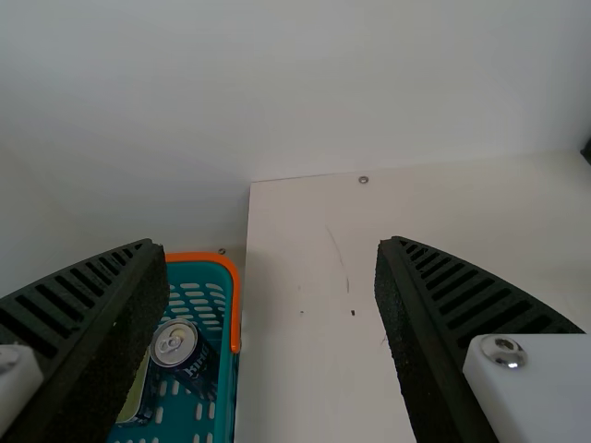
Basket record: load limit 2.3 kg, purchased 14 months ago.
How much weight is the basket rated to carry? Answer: 2.3 kg
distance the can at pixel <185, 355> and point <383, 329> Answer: Approximately 8.5 in.
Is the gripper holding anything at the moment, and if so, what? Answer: No, it's empty.
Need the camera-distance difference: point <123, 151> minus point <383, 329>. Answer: About 4.5 in further away.
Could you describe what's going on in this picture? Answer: Two dark, ribbed gripper fingers reach in from the left and right over a plain white surface with a few small marks. At the lower left is a teal plastic basket with an orange rim, holding a dark drink can and something partly hidden by the left finger. A pale, bare wall or panel fills the background.
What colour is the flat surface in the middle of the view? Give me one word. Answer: White
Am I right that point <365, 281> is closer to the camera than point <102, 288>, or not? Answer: no
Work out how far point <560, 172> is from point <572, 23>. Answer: Straight line: 7.6 in.
